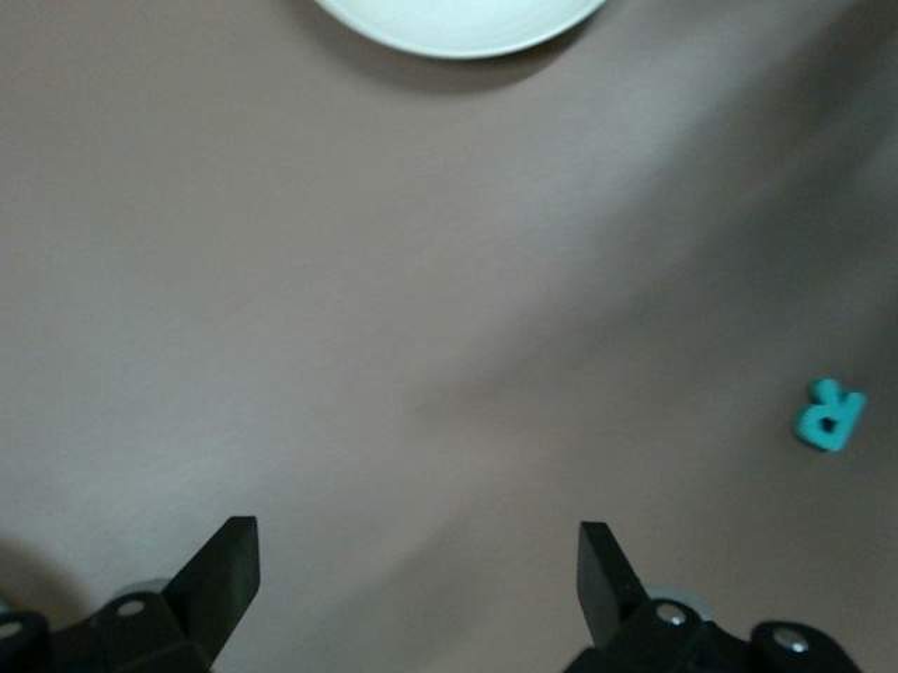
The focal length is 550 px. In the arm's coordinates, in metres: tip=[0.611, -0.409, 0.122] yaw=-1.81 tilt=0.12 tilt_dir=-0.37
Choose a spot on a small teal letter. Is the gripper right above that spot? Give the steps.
Small teal letter: pixel (824, 424)
Where the gripper would land: (431, 465)
Error right in the image ~ 0.213 m
Error up in the image ~ 0.018 m
Image right, in the arm's axes = (cos(yaw), sin(yaw)) = (cos(-1.81), sin(-1.81)) = (-0.237, -0.972)
Image up, in the arm's axes = (-sin(yaw), cos(yaw)) = (0.972, -0.237)
Move = error right * image right + error up * image up = 0.213 * (-0.237, -0.972) + 0.018 * (0.972, -0.237) = (-0.033, -0.211) m
Target = tip + move = (0.611, -0.409) + (-0.033, -0.211) = (0.578, -0.620) m
Distance to move = sqrt((-0.033)**2 + (-0.211)**2) = 0.214 m
Lined up (within 0.02 m)? 0.214 >= 0.02, so no
